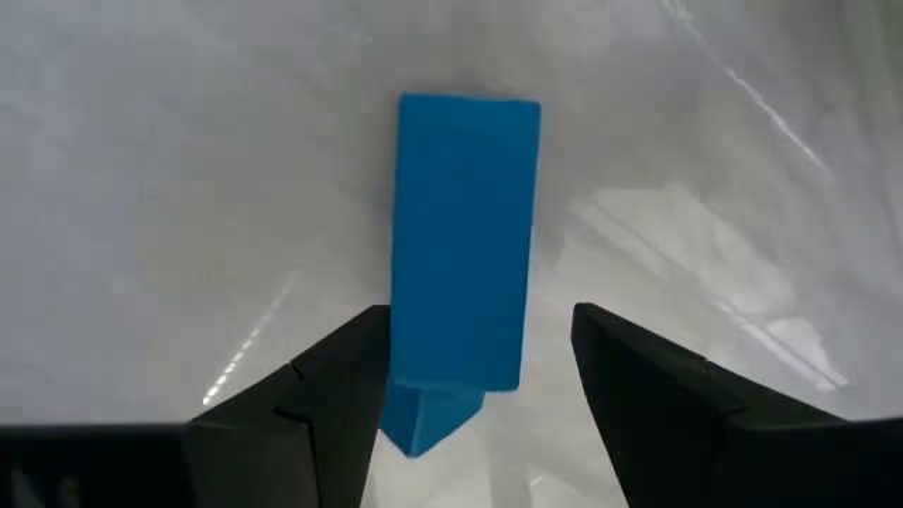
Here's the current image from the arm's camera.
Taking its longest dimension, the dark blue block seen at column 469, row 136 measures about 6.3 centimeters.
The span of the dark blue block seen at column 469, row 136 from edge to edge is 2.9 centimeters.
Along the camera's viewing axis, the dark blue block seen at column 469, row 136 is 9.4 centimeters out.
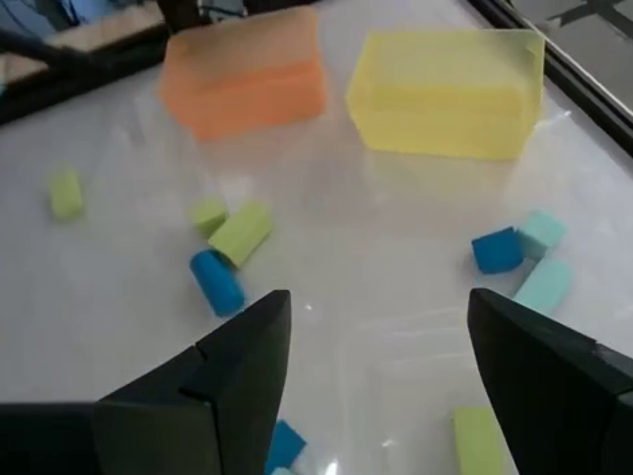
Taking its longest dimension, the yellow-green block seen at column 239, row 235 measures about 6.1 centimeters.
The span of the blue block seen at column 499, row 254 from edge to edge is 3.9 centimeters.
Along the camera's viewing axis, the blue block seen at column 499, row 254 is 37.7 centimeters out.
